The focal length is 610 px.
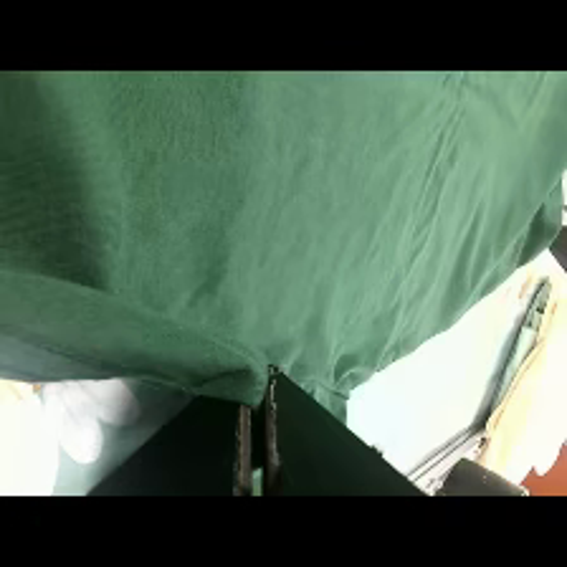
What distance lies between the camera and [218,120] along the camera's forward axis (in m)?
0.196

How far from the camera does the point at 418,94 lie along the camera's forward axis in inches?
11.82

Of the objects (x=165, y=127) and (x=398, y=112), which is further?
(x=398, y=112)

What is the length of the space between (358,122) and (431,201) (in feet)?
0.379

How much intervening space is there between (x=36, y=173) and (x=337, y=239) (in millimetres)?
164

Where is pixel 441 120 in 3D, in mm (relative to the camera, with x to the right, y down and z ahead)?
(97, -95, 331)

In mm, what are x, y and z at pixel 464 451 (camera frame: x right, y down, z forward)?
(221, 175, 671)

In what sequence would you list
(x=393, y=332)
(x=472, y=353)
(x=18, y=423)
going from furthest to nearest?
(x=472, y=353) > (x=393, y=332) > (x=18, y=423)

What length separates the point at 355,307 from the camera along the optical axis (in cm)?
33.0

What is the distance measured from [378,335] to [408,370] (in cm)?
9.9

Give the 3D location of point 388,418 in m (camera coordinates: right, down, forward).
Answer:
(0.093, 0.094, 0.455)

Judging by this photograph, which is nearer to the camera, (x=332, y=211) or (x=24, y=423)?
(x=24, y=423)

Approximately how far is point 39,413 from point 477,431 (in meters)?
0.644

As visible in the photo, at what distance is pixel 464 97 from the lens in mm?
345

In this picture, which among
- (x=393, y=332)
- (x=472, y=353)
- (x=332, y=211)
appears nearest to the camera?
(x=332, y=211)

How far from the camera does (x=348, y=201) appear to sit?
0.929ft

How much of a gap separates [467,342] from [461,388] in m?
0.065

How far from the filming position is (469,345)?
566 millimetres

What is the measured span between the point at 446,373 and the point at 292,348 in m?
0.297

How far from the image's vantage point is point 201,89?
18.6 cm

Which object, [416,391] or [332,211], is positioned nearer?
[332,211]

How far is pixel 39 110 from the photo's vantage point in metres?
0.147

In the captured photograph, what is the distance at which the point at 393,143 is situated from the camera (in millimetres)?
297
